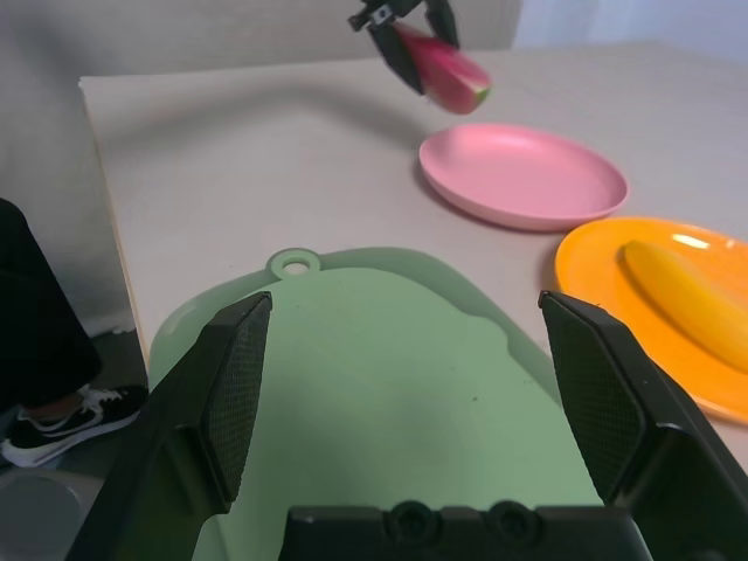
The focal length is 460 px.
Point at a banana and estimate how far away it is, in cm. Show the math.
Pixel: (707, 314)
Edge pixels: (674, 323), (707, 281)
Size in pixels = √((707 - 674)² + (323 - 281)²) = 53 px
Real size ≈ 3.3 cm
Depth = focal length · real size / size in pixels = 460 · 3.3 / 53 = 28.6 cm
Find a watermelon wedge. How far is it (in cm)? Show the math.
Pixel: (456, 82)
Edge pixels: (405, 43), (481, 102)
Size in pixels = √((481 - 405)² + (102 - 43)²) = 96 px
Real size ≈ 8.5 cm
Depth = focal length · real size / size in pixels = 460 · 8.5 / 96 = 40.7 cm
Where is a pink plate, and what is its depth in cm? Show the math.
Pixel: (520, 178)
Edge pixels: (420, 153), (622, 203)
Size in pixels = √((622 - 420)² + (203 - 153)²) = 208 px
Real size ≈ 17.9 cm
Depth = focal length · real size / size in pixels = 460 · 17.9 / 208 = 39.6 cm
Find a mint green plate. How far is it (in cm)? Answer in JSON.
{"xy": [401, 396], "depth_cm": 24.1}
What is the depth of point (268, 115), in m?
0.512
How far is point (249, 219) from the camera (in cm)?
35.8
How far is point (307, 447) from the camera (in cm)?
21.7
